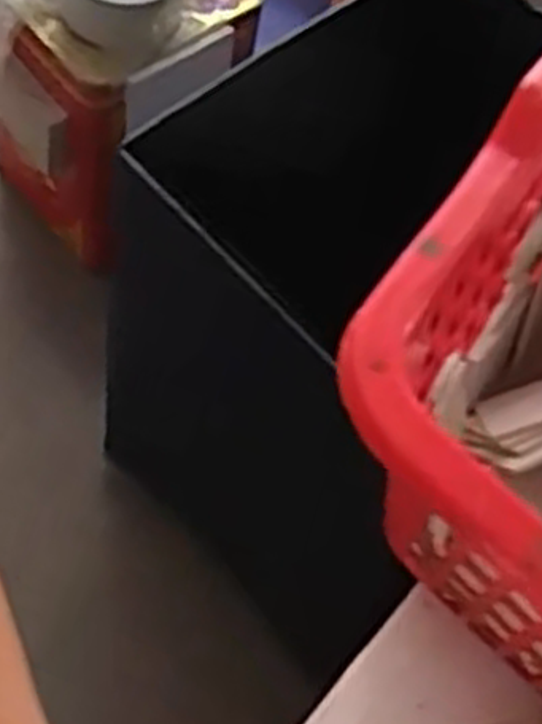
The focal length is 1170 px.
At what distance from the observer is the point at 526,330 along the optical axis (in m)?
0.498

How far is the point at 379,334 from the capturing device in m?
0.372

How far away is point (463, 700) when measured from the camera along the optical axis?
0.487 meters

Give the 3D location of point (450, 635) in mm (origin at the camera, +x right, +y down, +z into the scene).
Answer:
(74, 113, 501)

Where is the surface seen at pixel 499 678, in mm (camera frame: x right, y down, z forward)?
(91, 128, 491)

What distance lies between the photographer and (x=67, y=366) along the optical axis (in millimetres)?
1632

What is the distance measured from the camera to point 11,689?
15.98 inches

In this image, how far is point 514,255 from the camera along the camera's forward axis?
1.513 ft

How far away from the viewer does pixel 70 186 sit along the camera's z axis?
1.328 metres

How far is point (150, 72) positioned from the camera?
118.4 cm

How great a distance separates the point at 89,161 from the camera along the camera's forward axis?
1269mm
